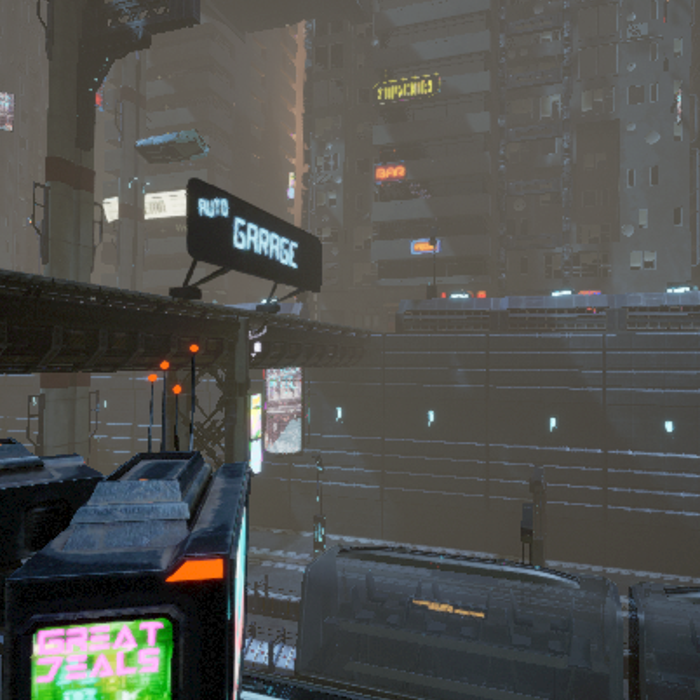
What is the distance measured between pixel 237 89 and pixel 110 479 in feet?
193

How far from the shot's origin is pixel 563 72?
38.9 meters

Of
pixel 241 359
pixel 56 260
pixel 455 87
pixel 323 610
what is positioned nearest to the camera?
pixel 323 610

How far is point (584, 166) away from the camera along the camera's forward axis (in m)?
44.5

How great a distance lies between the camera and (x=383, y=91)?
42.7 metres

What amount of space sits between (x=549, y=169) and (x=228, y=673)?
4464 cm

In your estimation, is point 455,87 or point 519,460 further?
point 455,87

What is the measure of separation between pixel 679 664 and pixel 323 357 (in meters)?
18.3

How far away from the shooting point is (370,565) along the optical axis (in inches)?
1123

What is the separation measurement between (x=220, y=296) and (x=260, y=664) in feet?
130

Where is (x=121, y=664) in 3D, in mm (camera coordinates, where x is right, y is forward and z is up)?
(-1231, 3107, -1702)

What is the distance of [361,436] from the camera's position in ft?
109

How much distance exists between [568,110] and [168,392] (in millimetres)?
33849

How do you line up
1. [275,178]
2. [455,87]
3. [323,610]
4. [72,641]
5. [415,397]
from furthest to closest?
[275,178] > [455,87] > [415,397] > [323,610] > [72,641]

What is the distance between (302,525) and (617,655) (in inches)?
954

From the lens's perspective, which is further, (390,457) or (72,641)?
(390,457)

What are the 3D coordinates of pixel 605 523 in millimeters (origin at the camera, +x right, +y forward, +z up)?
(13291, 28254, -8967)

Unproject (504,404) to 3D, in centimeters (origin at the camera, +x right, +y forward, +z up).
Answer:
(850, 3006, -298)

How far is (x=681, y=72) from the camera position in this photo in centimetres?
3792

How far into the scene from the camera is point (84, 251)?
2633 centimetres

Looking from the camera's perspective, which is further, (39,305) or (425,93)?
(425,93)

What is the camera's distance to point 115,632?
3.11 m

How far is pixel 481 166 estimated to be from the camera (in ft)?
131
